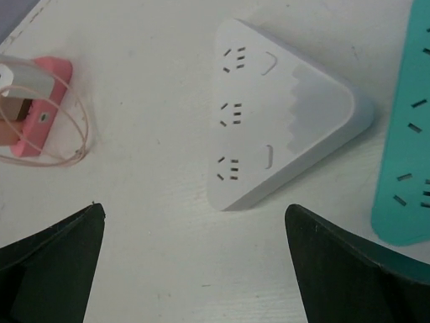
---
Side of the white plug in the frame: right.
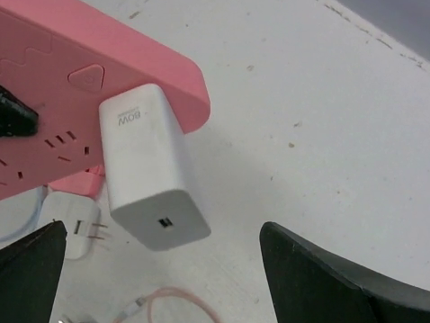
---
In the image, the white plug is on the left.
